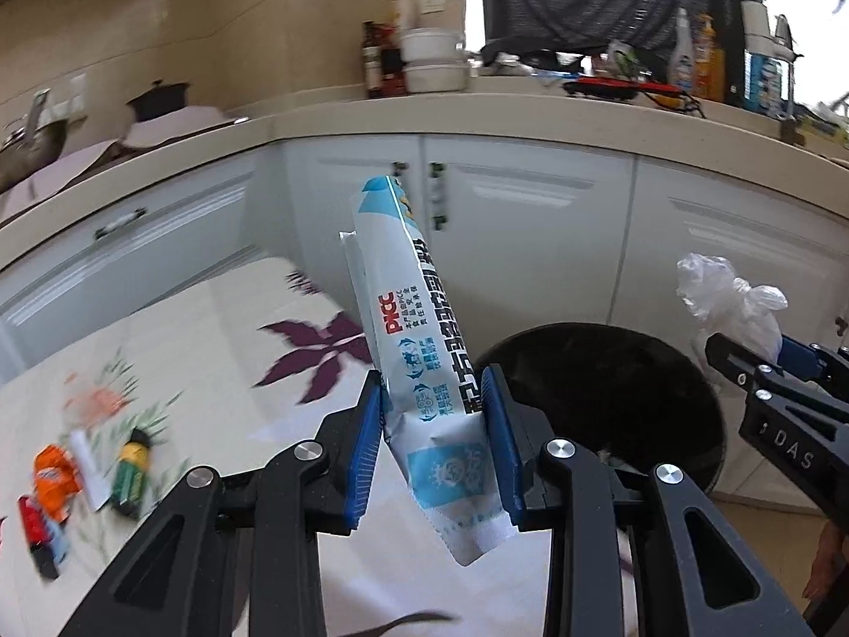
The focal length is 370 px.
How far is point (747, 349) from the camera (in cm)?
13.9
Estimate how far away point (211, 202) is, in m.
0.662
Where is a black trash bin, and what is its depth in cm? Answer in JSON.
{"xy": [623, 394], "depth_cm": 40.2}
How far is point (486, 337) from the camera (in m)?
0.709
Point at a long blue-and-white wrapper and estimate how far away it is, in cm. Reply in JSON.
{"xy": [435, 437], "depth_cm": 10.2}
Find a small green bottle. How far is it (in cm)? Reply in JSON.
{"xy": [135, 453], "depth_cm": 17.0}
